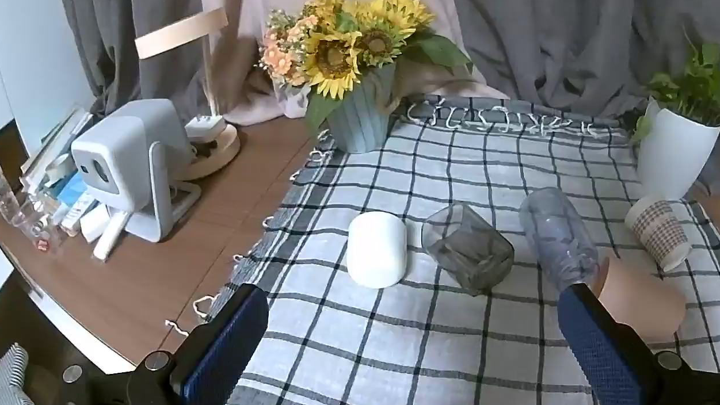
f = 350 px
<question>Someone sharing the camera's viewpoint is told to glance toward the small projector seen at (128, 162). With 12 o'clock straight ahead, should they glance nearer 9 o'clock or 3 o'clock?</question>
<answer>9 o'clock.</answer>
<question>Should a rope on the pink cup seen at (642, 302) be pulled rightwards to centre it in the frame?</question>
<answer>No.</answer>
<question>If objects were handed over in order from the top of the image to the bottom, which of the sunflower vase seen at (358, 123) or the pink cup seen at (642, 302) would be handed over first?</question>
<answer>The sunflower vase.</answer>
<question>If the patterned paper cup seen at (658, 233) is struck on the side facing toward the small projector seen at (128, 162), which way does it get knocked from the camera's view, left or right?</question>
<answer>Right.</answer>
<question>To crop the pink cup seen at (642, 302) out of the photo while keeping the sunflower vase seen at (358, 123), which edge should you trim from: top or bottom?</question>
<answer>Bottom.</answer>
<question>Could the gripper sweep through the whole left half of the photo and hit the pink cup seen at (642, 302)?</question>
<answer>No.</answer>
